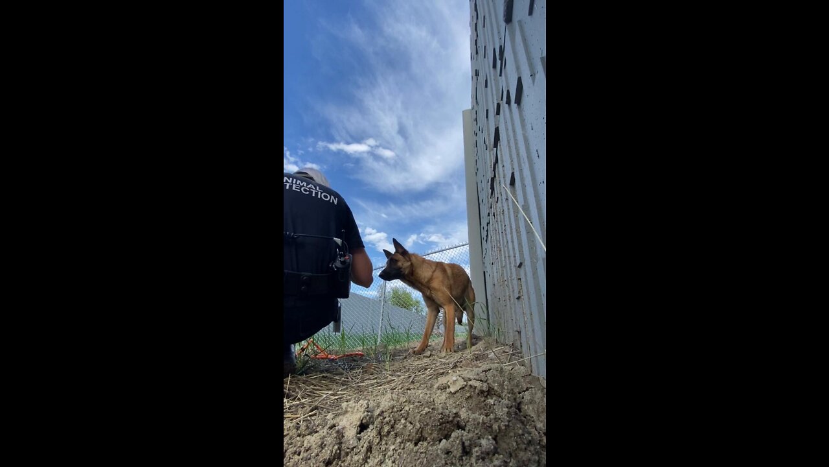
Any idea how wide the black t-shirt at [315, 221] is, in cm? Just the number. 45.4
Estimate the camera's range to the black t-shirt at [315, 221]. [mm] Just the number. 1921
